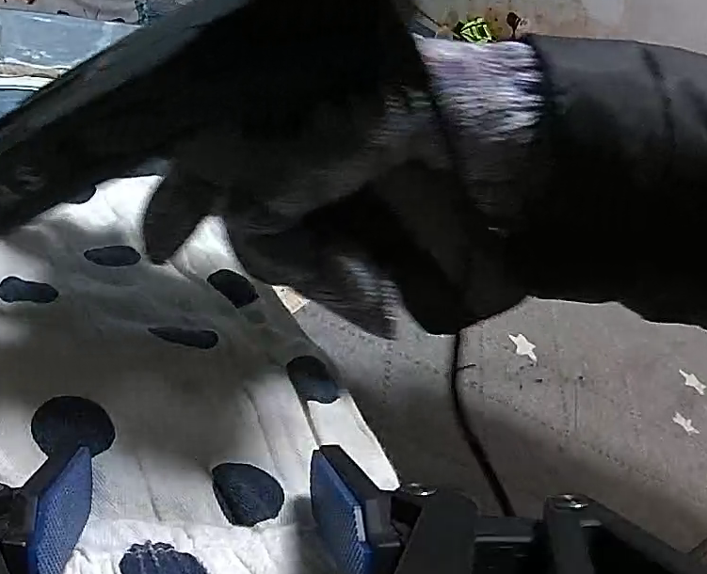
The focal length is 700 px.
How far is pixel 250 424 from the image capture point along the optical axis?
0.597ft

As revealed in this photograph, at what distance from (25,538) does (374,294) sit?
13.6 cm

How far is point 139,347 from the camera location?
0.634 feet

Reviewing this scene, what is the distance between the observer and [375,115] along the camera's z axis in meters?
0.173

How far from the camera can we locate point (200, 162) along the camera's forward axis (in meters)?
0.179

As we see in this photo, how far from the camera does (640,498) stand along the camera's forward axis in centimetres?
32.1

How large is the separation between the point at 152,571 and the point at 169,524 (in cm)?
1.4

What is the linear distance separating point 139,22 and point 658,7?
1.577 metres

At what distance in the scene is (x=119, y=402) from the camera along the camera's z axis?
0.564 feet

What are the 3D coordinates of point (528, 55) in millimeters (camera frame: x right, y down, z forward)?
(57, -71, 207)

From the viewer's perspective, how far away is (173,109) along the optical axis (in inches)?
6.14

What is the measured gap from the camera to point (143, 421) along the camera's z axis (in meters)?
0.170

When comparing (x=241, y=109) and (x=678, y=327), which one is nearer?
(x=241, y=109)

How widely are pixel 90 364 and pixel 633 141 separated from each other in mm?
173

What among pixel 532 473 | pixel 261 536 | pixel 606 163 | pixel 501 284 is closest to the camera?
pixel 261 536

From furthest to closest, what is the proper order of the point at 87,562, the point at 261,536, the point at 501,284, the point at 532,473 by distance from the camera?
1. the point at 532,473
2. the point at 501,284
3. the point at 261,536
4. the point at 87,562

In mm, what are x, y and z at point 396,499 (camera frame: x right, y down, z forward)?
(8, 36, 117)

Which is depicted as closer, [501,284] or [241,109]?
[241,109]

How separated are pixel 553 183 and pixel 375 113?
66 mm

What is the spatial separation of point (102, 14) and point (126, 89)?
6.467 ft

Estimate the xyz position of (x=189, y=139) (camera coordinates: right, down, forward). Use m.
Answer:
(-0.039, -0.036, 0.163)

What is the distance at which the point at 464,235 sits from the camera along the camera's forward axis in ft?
0.709

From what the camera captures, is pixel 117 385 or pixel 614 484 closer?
pixel 117 385
